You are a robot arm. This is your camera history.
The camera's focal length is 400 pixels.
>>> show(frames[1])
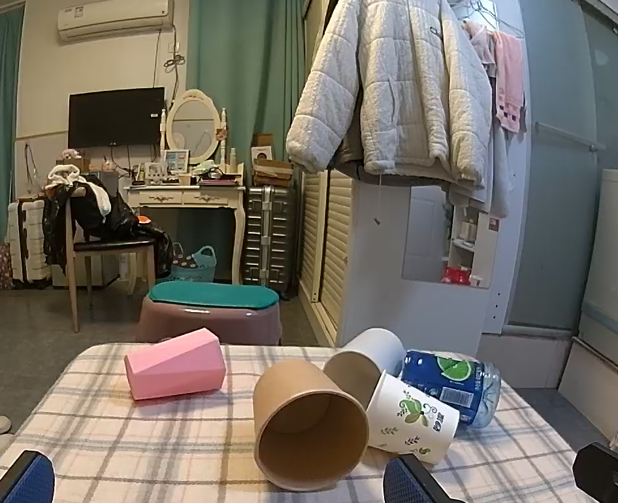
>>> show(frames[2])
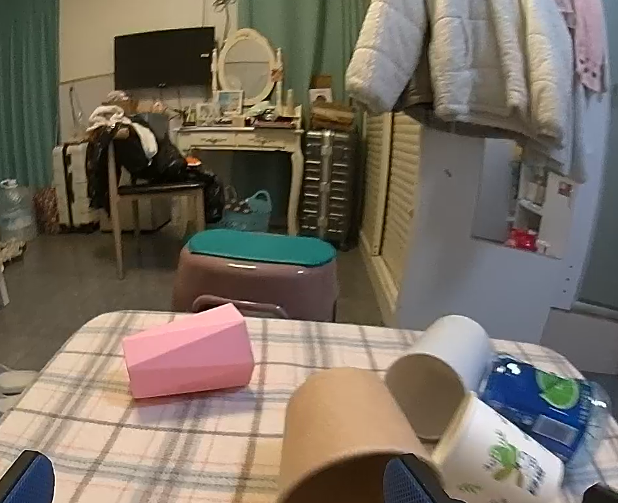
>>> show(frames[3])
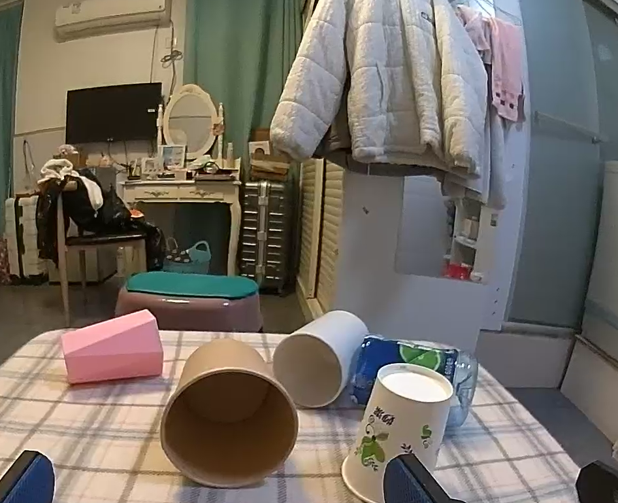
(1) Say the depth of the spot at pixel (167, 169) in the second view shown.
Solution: 5.7 feet or so.
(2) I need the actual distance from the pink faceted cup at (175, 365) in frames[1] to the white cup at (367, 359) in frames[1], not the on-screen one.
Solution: 0.6 feet or so.
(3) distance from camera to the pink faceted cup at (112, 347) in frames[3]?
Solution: Close to 1.1 feet.
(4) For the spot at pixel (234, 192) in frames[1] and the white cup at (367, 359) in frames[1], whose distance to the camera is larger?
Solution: It's the spot at pixel (234, 192) in frames[1].
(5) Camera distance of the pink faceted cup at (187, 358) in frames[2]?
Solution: I'd estimate 0.9 feet.
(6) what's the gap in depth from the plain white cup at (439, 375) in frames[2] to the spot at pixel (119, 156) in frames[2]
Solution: The gap is 4.5 feet.
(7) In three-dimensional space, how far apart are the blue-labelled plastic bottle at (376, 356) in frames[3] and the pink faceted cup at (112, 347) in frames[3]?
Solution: ~0.8 feet
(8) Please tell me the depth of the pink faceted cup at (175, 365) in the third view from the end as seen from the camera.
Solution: The depth is 1.2 feet.
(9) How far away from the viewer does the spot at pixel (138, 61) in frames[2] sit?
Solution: It's about 8.1 feet away.
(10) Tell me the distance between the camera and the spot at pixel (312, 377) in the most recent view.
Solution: About 1.1 feet from the camera.
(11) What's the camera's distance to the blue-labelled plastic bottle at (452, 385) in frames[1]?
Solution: Estimated at 1.2 feet.
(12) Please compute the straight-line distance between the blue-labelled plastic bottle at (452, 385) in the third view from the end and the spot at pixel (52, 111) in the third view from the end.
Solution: That's roughly 10.6 feet.
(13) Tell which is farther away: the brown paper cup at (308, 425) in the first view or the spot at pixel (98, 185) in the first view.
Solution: The spot at pixel (98, 185) in the first view, by depth.
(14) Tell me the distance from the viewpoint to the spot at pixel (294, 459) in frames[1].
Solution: It's roughly 1.0 feet from the lens.
